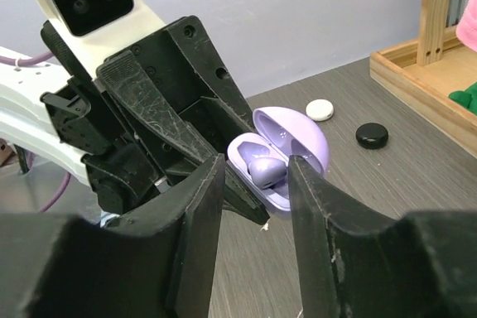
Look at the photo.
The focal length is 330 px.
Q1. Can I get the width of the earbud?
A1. 1.7 cm

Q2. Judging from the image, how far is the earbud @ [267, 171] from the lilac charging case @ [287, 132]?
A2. 2.0 cm

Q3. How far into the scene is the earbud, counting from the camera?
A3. 14.6 cm

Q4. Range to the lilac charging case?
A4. 14.9 cm

